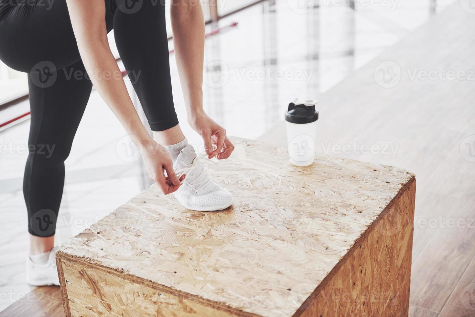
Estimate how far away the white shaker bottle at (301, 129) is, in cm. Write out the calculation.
Endpoints: (301, 100), (301, 166)
Real size ≈ 19.2 cm
Apparent size = 166 - 100 = 66 px
Focal length ≈ 1140 px
Depth = focal length × real size / apparent size = 1140 × 19.2 / 66 = 331.6 cm
